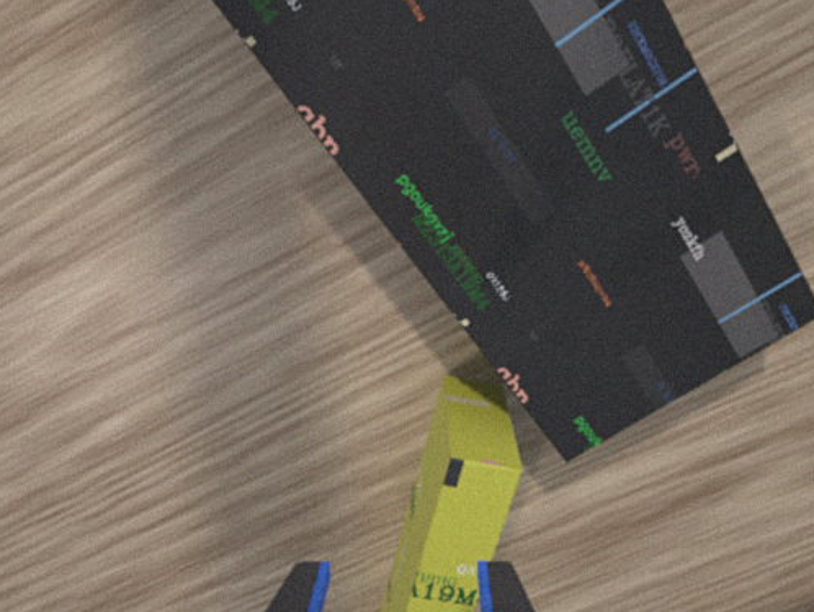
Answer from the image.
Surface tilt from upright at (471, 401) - 0°
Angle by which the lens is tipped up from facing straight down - 23°
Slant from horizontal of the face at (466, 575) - 0°
